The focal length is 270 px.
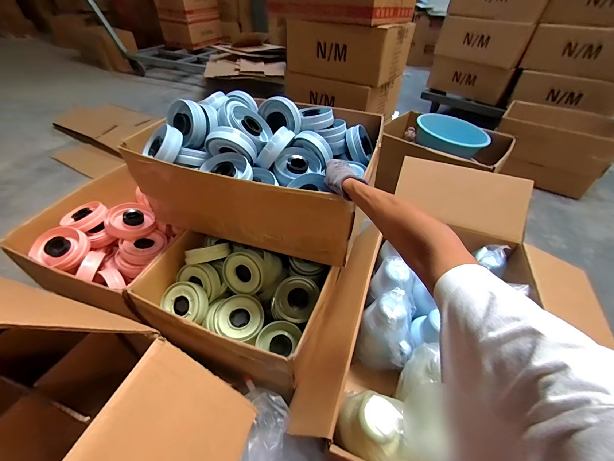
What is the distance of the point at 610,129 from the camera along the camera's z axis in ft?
4.776

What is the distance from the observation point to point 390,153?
1438 mm

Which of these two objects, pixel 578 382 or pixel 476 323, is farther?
pixel 476 323

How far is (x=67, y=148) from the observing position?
1968mm

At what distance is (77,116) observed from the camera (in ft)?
6.773

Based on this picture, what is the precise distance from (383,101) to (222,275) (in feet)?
4.804

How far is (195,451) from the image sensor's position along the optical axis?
1.340 ft

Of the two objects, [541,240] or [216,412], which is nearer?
[216,412]

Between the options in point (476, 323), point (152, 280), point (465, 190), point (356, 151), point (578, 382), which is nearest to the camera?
point (578, 382)

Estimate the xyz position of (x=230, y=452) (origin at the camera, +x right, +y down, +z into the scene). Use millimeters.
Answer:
(-126, 366, 437)

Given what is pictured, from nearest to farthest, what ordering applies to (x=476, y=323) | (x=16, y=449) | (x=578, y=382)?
1. (x=578, y=382)
2. (x=476, y=323)
3. (x=16, y=449)

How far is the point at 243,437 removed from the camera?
1.519 ft

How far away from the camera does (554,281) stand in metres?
0.816

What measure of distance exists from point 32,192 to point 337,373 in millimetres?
1994

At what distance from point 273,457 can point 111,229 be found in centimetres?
79.5

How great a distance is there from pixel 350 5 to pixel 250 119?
3.340 feet

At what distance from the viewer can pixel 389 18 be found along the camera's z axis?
4.445 feet

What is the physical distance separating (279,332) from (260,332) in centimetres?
5.3

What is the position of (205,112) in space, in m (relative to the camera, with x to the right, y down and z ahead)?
(-0.288, -0.336, 0.753)

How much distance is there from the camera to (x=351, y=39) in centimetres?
138.2

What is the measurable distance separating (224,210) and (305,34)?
135.6 centimetres

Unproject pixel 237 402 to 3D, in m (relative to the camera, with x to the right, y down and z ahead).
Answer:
(-0.125, 0.310, 0.480)
